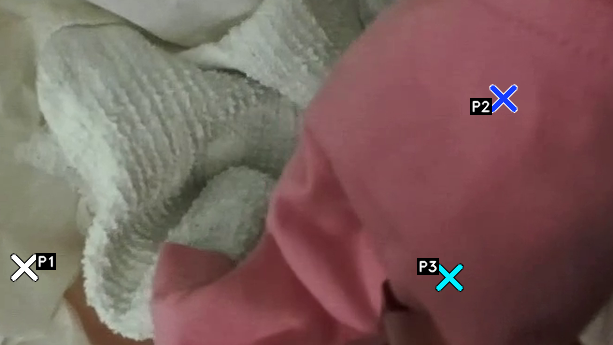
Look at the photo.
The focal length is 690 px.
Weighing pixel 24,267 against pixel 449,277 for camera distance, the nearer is pixel 449,277.
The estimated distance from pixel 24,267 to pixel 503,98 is 20cm.
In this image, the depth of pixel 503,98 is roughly 12cm.
